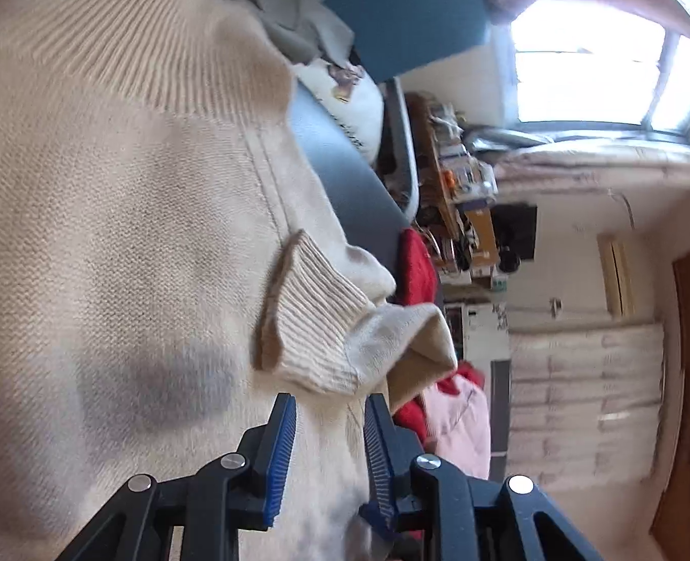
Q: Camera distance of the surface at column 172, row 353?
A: 103mm
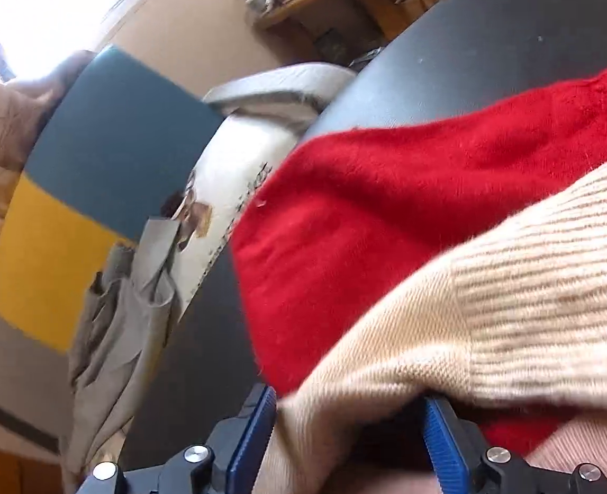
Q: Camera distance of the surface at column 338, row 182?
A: 189mm
